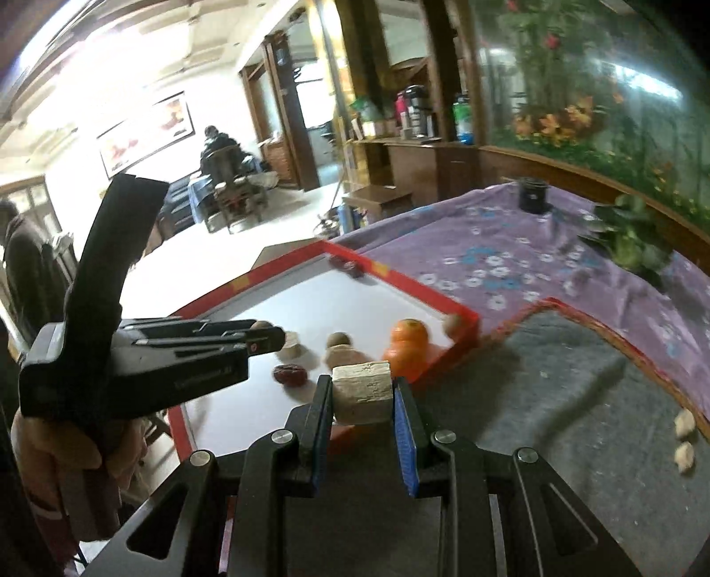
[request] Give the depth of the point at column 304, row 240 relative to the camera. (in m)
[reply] Approximately 1.13 meters.
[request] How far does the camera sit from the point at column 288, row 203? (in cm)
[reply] Roughly 328 centimeters from the viewpoint.
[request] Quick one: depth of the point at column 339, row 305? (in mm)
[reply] 302 millimeters, roughly.
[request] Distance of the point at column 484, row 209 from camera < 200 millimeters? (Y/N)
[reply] N
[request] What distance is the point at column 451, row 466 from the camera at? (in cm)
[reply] 6 centimeters.
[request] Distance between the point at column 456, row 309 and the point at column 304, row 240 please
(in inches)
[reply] Straight line: 39 inches.
